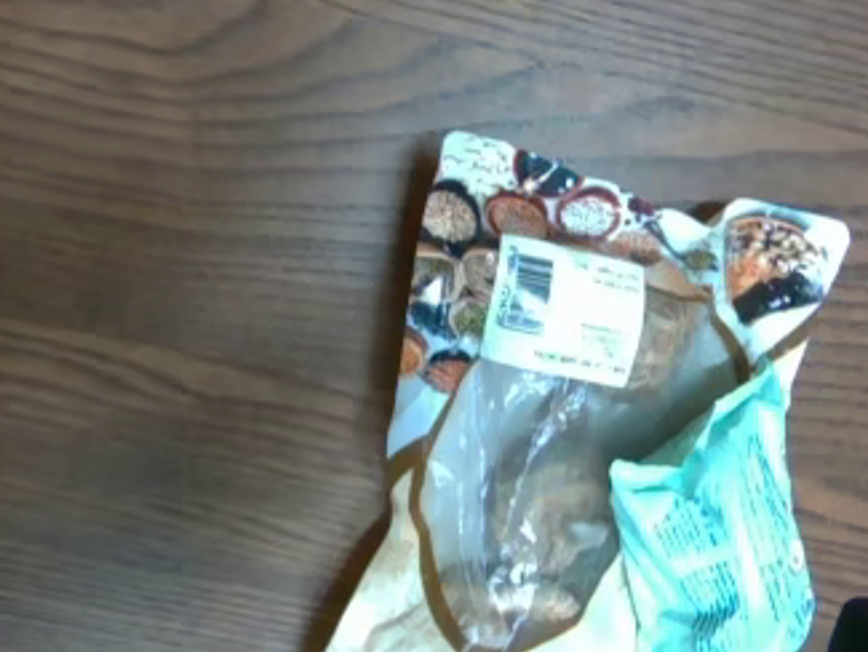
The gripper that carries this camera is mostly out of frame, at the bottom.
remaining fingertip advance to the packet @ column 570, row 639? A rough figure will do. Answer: Around 6 inches to go.
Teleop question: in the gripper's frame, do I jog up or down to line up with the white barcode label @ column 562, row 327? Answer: Move down.
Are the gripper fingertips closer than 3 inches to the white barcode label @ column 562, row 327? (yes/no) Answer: No.
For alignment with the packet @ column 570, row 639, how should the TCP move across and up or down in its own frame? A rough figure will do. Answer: Move the gripper 3 inches to the right and 6 inches down.
